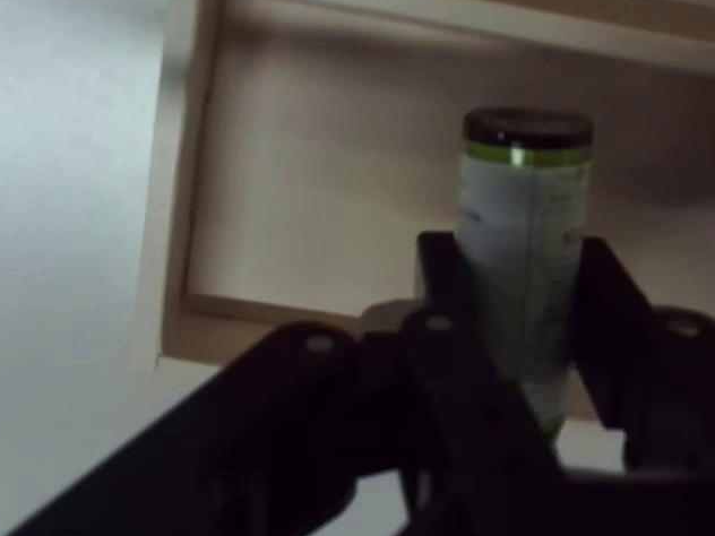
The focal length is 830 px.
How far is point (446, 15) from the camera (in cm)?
18.3
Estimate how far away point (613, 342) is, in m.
0.14
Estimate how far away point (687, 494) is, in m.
0.09
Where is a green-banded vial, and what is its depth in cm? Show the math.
Pixel: (525, 222)
Endpoints: (471, 266), (576, 276)
Size in pixels = √((576 − 471)² + (276 − 266)²) = 105 px
Real size ≈ 2.0 cm
Distance from the camera = focal length × real size ÷ size in pixels = 830 × 2.0 ÷ 105 = 15.8 cm
